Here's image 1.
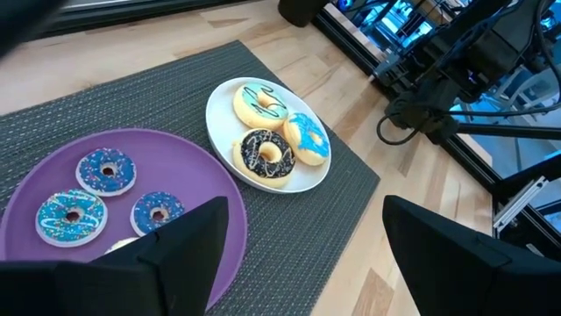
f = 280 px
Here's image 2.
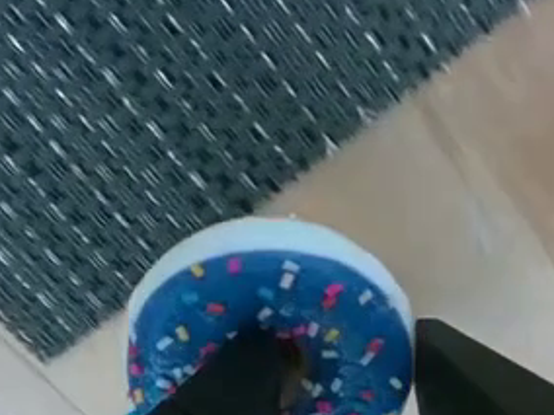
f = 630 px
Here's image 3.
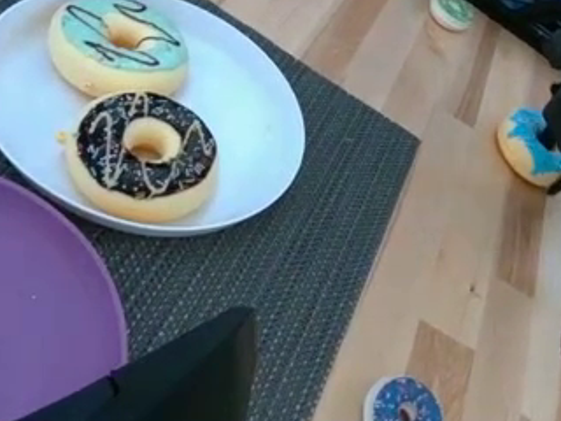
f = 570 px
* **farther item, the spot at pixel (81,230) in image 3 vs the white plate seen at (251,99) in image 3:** The white plate seen at (251,99) in image 3
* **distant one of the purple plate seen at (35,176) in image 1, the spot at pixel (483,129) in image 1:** The spot at pixel (483,129) in image 1
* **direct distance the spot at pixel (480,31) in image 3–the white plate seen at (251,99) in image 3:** 14 inches
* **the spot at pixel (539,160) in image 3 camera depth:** 19 inches
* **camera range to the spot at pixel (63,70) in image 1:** 12 inches
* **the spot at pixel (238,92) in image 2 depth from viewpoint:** 4 inches
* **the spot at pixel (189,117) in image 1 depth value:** 15 inches
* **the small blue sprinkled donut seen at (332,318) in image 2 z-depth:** 4 inches
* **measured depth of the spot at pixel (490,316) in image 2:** 4 inches
